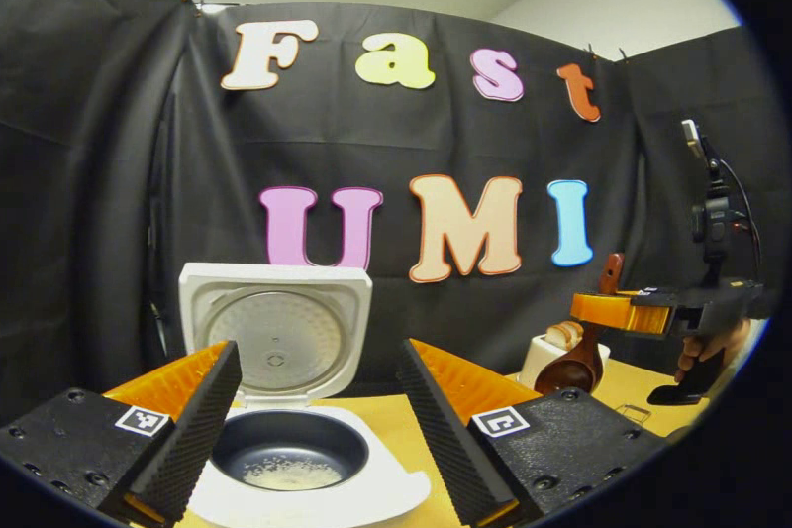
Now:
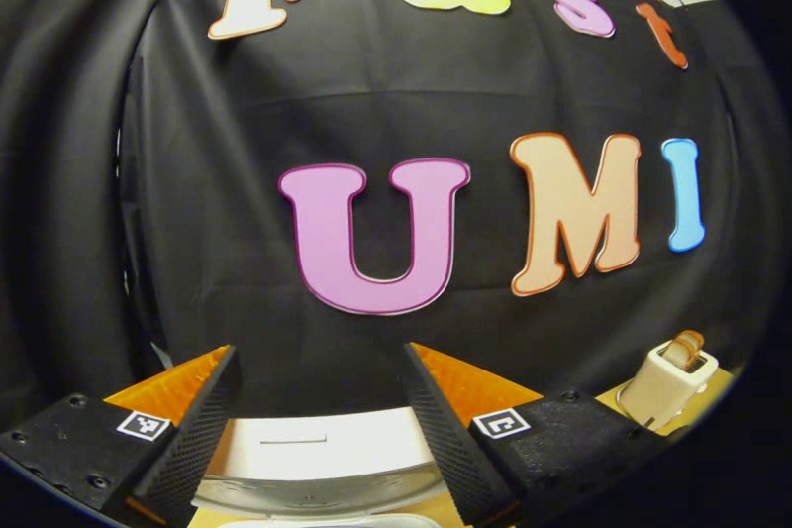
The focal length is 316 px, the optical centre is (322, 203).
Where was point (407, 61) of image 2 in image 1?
[353, 123]
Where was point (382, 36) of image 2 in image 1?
[339, 101]
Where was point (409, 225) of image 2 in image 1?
[342, 230]
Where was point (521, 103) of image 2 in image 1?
[426, 154]
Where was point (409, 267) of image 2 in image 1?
[340, 259]
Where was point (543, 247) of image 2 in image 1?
[432, 250]
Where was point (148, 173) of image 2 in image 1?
[172, 179]
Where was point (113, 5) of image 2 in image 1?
[155, 48]
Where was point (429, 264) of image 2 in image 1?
[353, 256]
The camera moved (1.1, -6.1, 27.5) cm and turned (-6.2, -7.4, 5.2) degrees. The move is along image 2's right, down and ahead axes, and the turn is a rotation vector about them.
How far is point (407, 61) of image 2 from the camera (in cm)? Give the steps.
In image 1: (353, 123)
Lens distortion: too large to triangulate
Depth ≈ 46.7 cm
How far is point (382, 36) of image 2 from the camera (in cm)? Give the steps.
In image 1: (339, 101)
Lens distortion: too large to triangulate
Depth ≈ 47.8 cm
